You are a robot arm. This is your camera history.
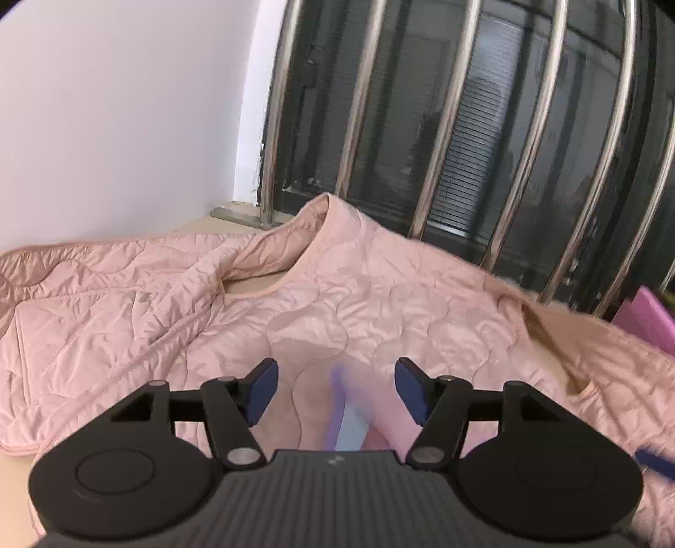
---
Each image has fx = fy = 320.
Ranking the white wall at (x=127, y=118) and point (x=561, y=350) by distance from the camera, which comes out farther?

Point (x=561, y=350)

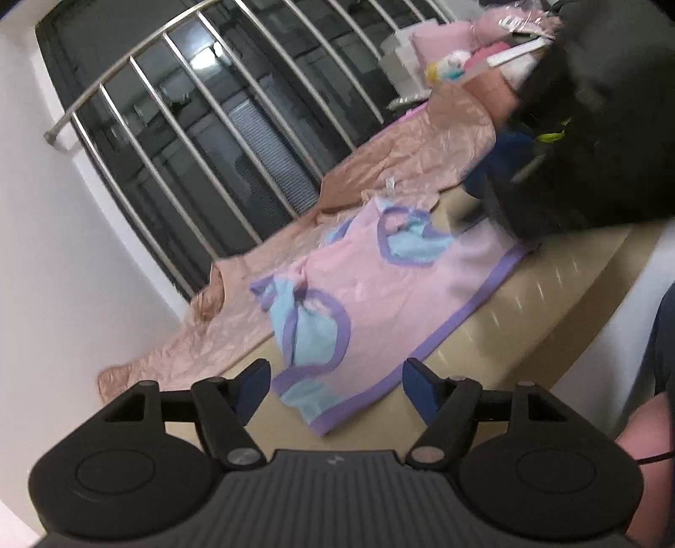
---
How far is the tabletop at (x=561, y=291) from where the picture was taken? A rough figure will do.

About 148 mm

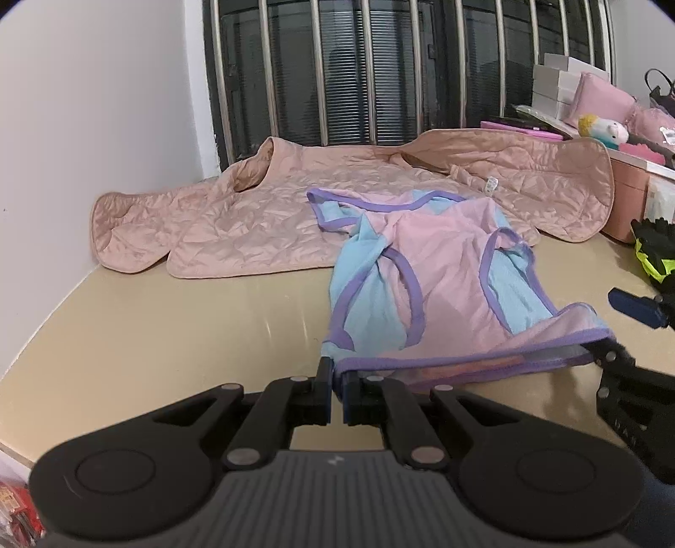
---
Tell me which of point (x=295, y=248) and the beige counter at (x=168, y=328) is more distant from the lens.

Point (x=295, y=248)

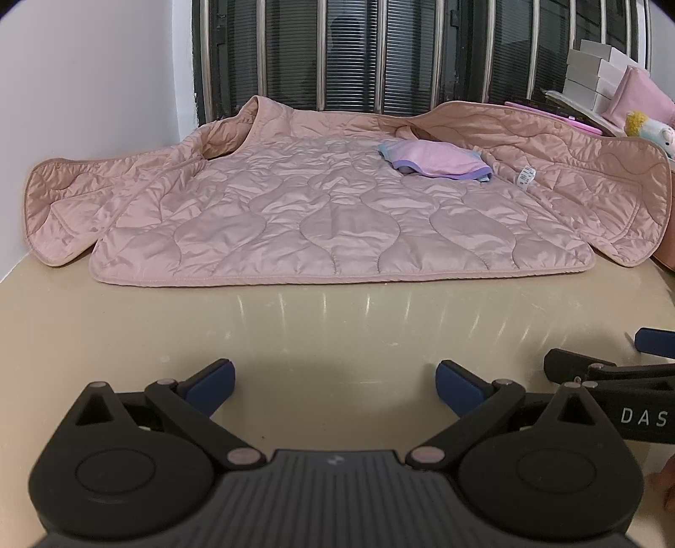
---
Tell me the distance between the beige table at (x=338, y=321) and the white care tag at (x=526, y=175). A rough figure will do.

About 369 mm

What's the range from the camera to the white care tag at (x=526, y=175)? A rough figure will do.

About 369 mm

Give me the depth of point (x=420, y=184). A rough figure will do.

About 369 mm

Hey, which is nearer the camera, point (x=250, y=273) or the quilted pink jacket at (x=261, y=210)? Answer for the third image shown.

Point (x=250, y=273)

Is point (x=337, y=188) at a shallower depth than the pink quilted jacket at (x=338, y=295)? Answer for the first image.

Nope

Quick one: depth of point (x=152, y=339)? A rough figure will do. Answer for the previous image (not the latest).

About 262 mm

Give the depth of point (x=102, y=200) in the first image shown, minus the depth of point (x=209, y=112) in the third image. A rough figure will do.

-469 mm

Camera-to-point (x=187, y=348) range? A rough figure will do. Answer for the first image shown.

About 277 mm

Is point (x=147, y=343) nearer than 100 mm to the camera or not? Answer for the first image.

Nope

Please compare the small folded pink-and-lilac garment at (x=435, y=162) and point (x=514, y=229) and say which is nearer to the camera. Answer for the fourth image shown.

Point (x=514, y=229)

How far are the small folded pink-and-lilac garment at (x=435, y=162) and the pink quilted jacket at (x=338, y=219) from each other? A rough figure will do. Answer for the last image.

About 217 mm

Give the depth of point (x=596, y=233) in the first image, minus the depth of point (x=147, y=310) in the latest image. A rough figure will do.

264 mm

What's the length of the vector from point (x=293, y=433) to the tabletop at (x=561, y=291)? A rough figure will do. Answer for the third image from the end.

About 191 mm

